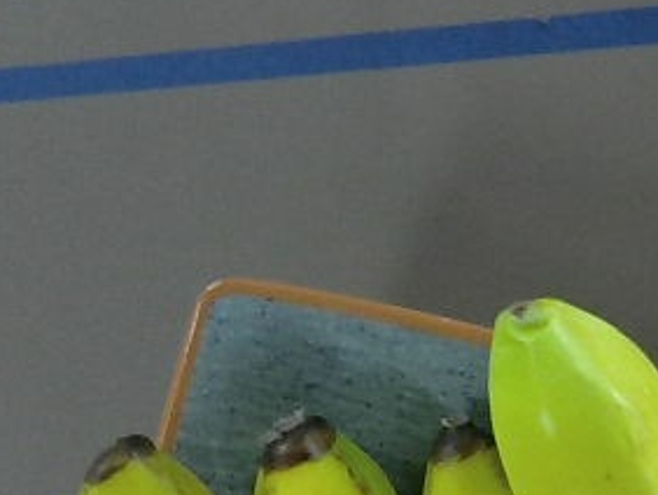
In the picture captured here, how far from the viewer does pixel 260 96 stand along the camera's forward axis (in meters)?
0.31

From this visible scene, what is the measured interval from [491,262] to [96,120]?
123 millimetres

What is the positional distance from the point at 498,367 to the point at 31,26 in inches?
7.66

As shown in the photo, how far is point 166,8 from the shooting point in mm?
321

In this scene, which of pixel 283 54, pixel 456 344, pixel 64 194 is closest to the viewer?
pixel 456 344

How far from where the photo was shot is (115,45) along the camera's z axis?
1.069 ft

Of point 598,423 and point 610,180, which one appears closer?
point 598,423

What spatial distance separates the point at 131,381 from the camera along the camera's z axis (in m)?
0.33

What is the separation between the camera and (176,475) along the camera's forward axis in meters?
0.23

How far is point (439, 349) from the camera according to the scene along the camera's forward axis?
0.24 m

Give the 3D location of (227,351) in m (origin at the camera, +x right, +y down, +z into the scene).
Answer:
(-0.022, 0.023, 0.249)

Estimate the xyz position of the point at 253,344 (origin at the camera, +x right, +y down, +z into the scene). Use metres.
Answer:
(-0.017, 0.022, 0.247)

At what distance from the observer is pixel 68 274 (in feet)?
1.09

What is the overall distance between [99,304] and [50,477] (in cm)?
5.3

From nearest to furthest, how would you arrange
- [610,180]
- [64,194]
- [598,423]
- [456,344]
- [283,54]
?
[598,423] < [456,344] < [610,180] < [283,54] < [64,194]

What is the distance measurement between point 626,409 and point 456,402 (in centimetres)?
5.2

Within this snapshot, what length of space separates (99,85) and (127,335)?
0.239ft

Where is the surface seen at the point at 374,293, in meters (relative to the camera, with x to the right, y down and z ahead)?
(0.013, 0.013, 0.303)

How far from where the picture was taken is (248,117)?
31.4cm

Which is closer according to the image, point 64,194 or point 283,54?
point 283,54

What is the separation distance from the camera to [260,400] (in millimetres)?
253

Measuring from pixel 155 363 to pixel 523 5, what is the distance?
0.478ft
